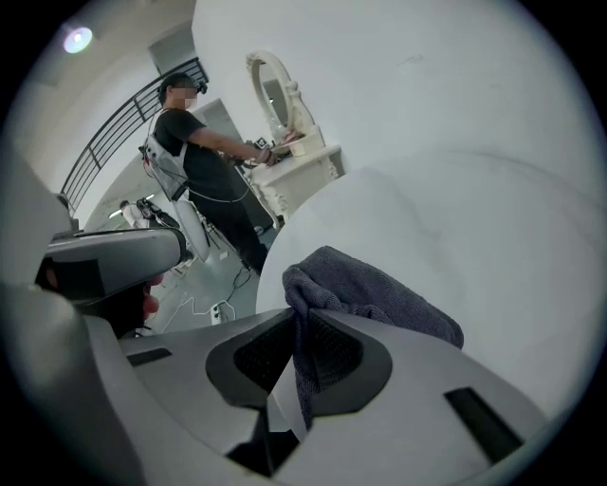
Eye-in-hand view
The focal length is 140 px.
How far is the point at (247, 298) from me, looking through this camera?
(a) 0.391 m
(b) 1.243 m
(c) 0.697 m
(b)
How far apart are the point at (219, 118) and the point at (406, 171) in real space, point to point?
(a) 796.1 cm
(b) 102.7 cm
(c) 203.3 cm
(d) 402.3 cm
(d)
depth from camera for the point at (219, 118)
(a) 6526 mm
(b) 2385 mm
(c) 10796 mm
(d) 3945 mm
(b)
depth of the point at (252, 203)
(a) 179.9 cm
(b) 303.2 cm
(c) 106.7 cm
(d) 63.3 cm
(a)
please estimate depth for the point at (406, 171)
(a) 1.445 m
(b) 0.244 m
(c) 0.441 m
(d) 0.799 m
(b)
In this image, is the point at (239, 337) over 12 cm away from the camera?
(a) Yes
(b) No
(b)
